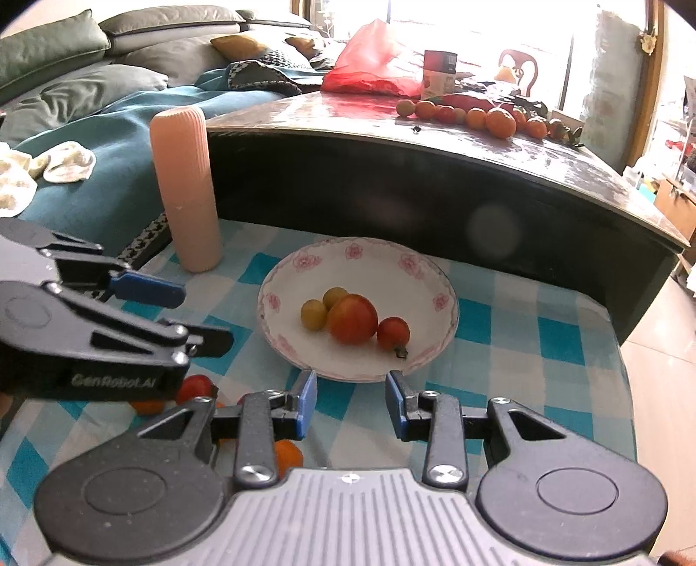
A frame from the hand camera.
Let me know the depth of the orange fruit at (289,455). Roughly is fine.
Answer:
Looks like 0.19 meters.
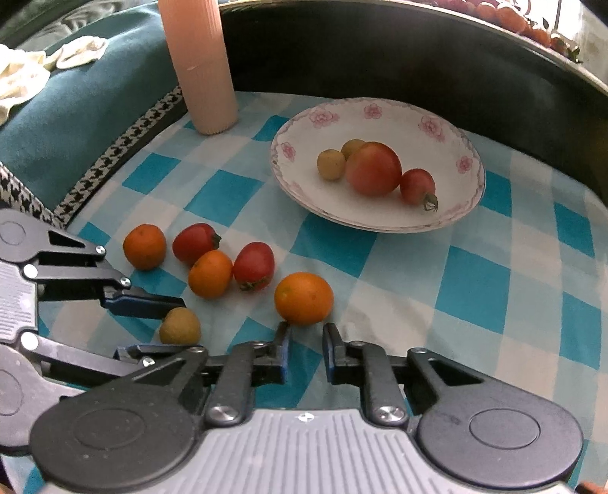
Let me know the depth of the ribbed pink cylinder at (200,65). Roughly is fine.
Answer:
Looks like 0.22 meters.
